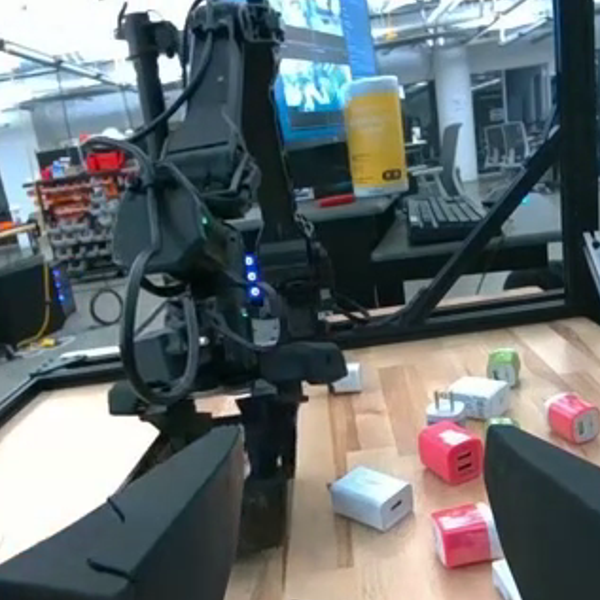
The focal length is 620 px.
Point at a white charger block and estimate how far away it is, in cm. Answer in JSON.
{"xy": [371, 496], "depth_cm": 41.8}
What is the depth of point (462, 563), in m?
0.367
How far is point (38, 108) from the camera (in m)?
4.408
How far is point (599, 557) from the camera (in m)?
0.072
